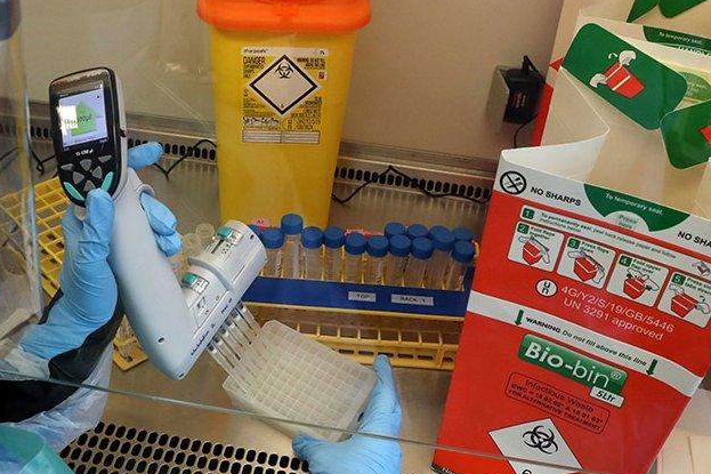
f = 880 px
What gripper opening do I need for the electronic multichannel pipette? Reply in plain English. The electronic multichannel pipette measures 9 centimeters across.
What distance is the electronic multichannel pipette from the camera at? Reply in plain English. The electronic multichannel pipette lies at roughly 60 centimeters from the camera.
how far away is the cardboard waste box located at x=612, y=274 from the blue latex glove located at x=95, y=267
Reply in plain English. A string stretched from the blue latex glove located at x=95, y=267 to the cardboard waste box located at x=612, y=274 would measure 33 centimeters.
